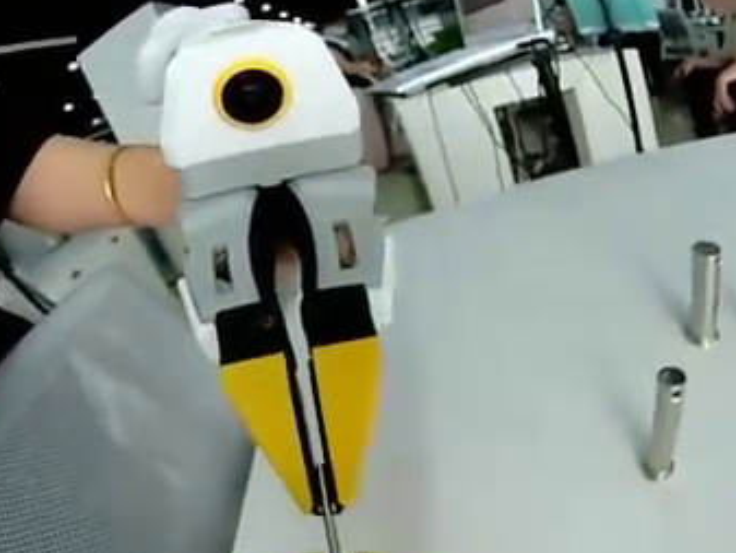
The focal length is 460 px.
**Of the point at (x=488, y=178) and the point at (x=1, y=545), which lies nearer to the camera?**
the point at (x=1, y=545)

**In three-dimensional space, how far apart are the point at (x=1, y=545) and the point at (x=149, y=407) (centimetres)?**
14.1 cm

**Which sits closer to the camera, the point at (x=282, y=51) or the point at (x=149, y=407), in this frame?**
the point at (x=282, y=51)

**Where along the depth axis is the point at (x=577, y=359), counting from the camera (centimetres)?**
27.4 cm

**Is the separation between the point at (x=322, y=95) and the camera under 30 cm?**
yes

